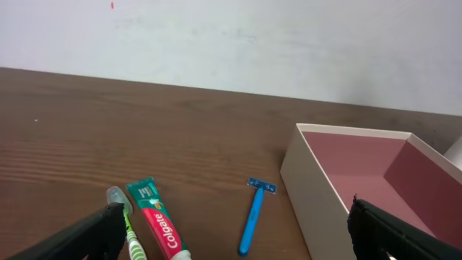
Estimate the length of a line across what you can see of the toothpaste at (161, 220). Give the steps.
True size ≈ 2.1 cm
Opposite edges: (150, 226), (169, 216)
Size in pixels = √((169 − 150)² + (226 − 216)²) = 21 px
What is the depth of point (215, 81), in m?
0.60
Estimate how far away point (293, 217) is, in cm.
29.9
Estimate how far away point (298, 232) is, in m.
0.28
